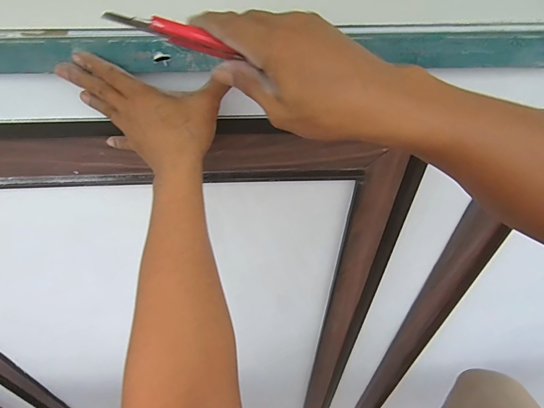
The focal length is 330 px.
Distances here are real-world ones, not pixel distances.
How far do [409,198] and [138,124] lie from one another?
0.415 meters

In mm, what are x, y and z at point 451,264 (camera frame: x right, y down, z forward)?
(364, 122, 674)

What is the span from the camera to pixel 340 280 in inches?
27.40

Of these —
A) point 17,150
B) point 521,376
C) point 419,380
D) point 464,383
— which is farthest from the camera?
point 419,380

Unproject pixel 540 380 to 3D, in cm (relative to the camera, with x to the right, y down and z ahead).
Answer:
(93.1, 61.2, 115.7)

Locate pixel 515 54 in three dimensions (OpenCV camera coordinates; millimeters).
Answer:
(270, -165, 369)

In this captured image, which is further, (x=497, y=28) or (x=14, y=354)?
(x=14, y=354)

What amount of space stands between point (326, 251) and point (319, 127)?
0.413 meters

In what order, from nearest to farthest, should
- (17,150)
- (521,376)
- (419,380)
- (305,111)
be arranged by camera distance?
(305,111) → (17,150) → (521,376) → (419,380)

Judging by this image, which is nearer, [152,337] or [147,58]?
[152,337]

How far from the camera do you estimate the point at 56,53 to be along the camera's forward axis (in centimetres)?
34.6

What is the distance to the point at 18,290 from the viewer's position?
30.62 inches

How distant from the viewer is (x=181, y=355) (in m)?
0.236

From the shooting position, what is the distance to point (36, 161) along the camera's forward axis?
464 mm

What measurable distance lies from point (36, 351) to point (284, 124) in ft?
3.261

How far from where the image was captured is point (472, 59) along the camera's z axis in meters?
0.370

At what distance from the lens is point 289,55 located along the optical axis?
0.701ft

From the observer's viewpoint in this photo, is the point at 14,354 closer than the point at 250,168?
No

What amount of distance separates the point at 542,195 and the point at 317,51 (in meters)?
0.185

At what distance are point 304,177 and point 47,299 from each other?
0.769 m

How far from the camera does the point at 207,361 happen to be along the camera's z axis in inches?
9.70

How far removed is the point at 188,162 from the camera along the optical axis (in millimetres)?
318

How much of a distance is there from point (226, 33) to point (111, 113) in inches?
7.94
